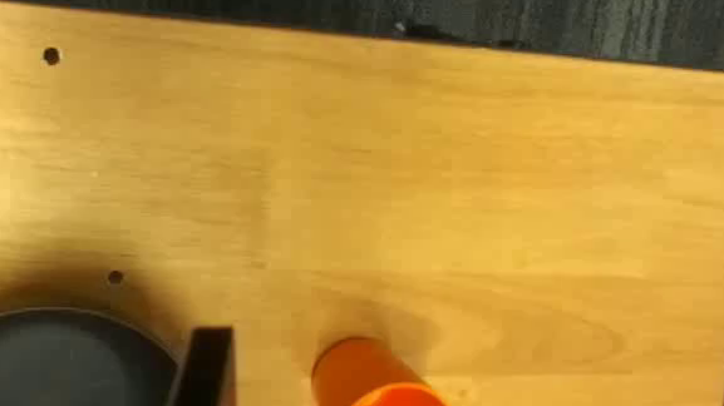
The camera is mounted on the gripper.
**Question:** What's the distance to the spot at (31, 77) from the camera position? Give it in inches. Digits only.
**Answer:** 19.2

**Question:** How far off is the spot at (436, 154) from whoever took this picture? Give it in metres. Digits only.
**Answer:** 0.571

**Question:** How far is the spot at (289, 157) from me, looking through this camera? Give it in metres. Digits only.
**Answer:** 0.543

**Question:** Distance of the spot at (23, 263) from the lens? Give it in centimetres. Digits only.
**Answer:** 51.6

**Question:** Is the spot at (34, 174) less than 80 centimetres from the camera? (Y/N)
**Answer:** Y

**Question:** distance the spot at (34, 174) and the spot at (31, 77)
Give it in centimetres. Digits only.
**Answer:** 5.4

